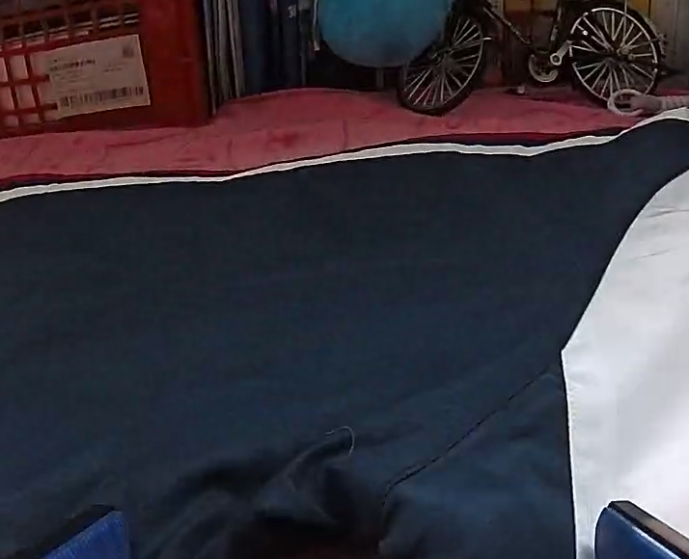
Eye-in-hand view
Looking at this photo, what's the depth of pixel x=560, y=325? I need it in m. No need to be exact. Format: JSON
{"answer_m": 0.19}

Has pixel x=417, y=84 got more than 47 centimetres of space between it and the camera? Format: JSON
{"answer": false}

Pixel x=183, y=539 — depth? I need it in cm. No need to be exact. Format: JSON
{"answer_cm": 14}

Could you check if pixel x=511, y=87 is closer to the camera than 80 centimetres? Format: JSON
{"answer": true}

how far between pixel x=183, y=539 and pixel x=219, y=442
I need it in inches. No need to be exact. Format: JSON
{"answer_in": 1}

